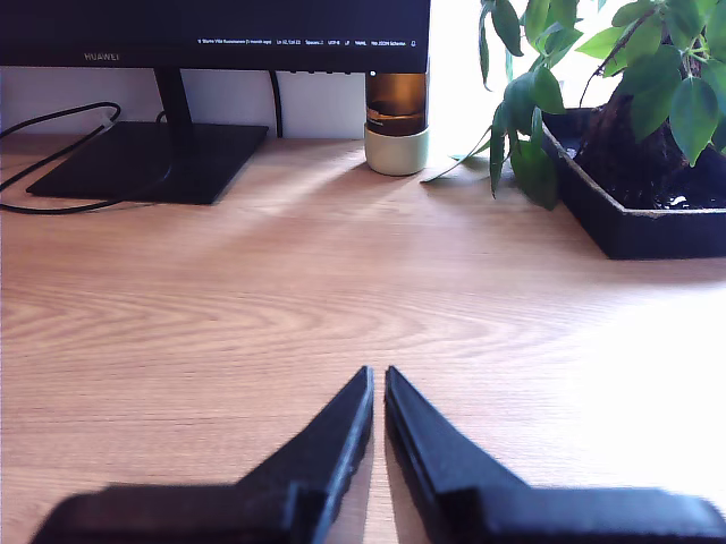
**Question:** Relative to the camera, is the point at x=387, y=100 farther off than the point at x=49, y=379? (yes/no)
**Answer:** yes

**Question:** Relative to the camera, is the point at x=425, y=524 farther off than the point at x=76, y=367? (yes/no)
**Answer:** no

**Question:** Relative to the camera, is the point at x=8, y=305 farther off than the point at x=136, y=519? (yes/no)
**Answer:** yes

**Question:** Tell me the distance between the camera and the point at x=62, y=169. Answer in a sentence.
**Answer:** The camera is 0.492 m from the point at x=62, y=169.

